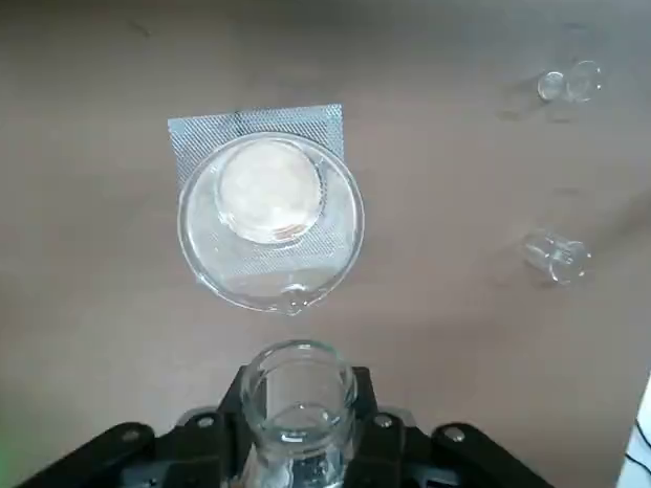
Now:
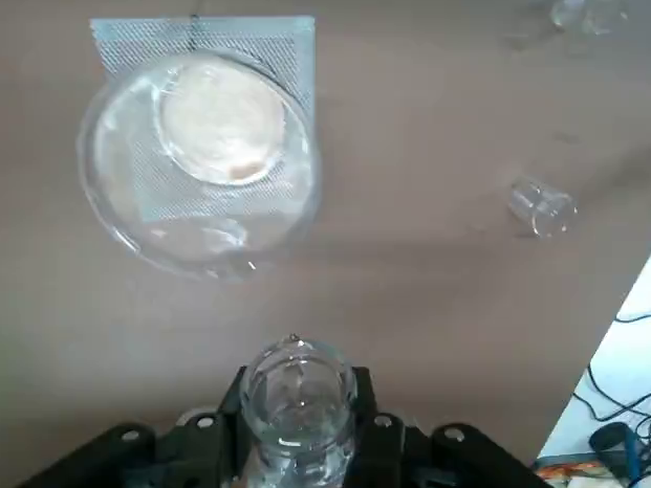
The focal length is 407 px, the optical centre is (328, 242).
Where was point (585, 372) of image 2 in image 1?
[635, 430]
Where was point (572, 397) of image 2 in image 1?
[627, 459]
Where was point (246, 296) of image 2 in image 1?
hidden
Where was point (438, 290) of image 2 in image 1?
[467, 344]
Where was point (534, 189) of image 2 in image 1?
[547, 240]
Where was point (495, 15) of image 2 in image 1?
[489, 93]
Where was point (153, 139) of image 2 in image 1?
[211, 209]
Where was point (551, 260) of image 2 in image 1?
[575, 308]
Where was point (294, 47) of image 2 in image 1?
[326, 129]
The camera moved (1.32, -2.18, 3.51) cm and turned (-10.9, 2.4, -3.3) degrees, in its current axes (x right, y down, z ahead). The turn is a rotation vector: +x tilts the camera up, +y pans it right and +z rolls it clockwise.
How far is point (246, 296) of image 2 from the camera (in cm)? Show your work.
Match in image 1: hidden, so can't triangulate
Estimated depth ≈ 48.7 cm
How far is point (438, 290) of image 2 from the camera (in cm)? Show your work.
Match in image 1: (467, 344)
Lens distortion: small
Corrected for the turn = (467, 344) rotated by (10.9, -2.4, 3.3) degrees = (441, 271)
Parallax in y = 271 - 290 = -19 px
Pixels from centre = 271 - 242 = 29 px
Depth = (focal length × move down - pixels from centre × move ahead) / parallax = (407 × (-2.18) - 29 × 3.51) / (-19) = (-887.26 - 101.79) / (-19) = -989.05 / (-19) = 52.1 cm
